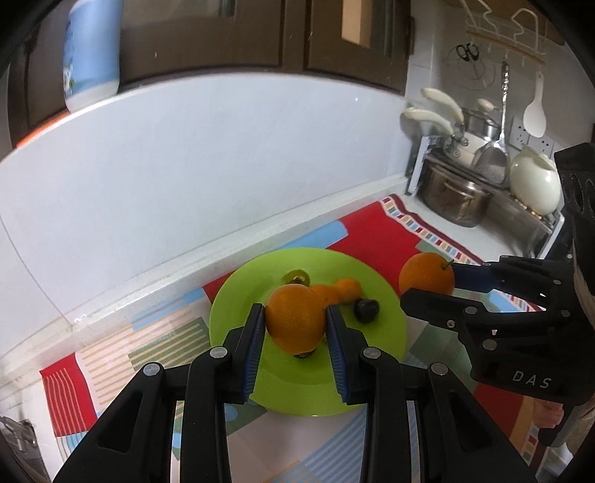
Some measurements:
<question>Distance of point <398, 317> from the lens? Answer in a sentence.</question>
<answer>From where the picture was taken, point <398, 317> is about 23.9 centimeters away.</answer>
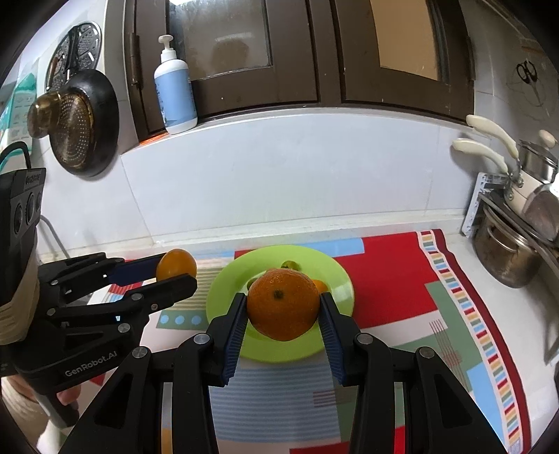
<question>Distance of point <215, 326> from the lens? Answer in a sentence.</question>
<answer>From where the picture was taken, point <215, 326> is about 8.9 centimeters away.</answer>
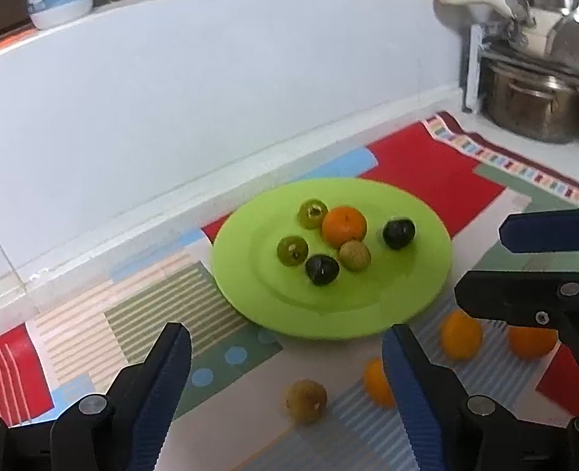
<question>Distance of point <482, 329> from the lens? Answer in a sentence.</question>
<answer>From where the picture was taken, point <482, 329> is about 27.5 centimeters away.</answer>
